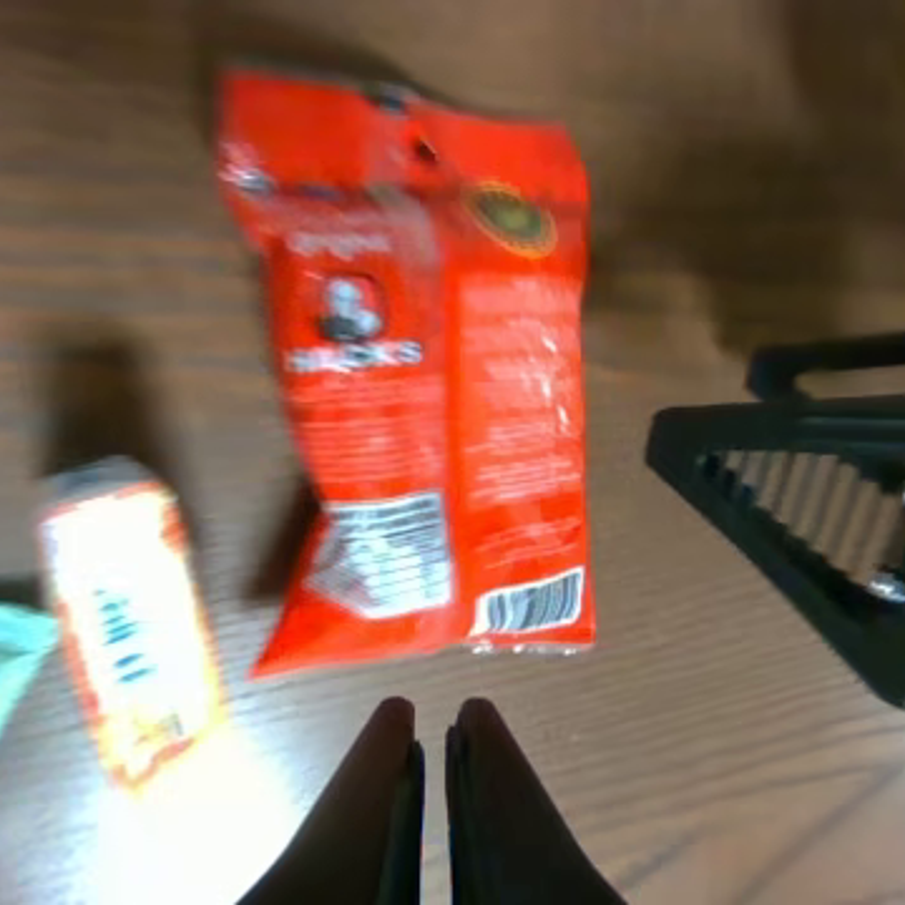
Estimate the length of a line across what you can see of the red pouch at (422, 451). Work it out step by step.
True size ≈ 15.1 cm
Edge pixels: (397, 90), (436, 649)
Size in pixels = √((436 − 397)² + (649 − 90)²) = 560 px
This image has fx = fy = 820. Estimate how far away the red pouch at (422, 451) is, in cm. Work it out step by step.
Depth = focal length × true size ÷ size in pixels = 820 × 15.1 ÷ 560 = 22.1 cm
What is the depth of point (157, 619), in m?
0.183
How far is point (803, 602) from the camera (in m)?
0.181
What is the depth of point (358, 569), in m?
0.205
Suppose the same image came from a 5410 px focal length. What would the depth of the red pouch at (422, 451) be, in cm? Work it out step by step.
Depth = focal length × true size ÷ size in pixels = 5410 × 15.1 ÷ 560 = 145.9 cm
